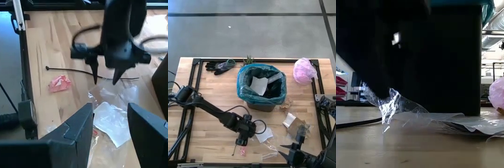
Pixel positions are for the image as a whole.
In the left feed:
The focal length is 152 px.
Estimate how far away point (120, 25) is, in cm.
23.3
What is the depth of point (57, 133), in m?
0.063
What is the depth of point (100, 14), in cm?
62.7
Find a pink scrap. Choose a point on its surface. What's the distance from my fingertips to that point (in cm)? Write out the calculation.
Where the fingertips would meet: pixel (112, 110), depth ≈ 10.9 cm
Pink scrap: pixel (59, 84), depth ≈ 40.3 cm
Ahead = object depth - fingertip depth = 40.3 - 10.9 = 29.4 cm
Right of the fingertips ≈ -11.2 cm
Down from the fingertips ≈ -1.9 cm
Total distance = √(ahead² + right² + down²) = √(29.4² + (-11.2)² + (-1.9)²) = 31.5 cm
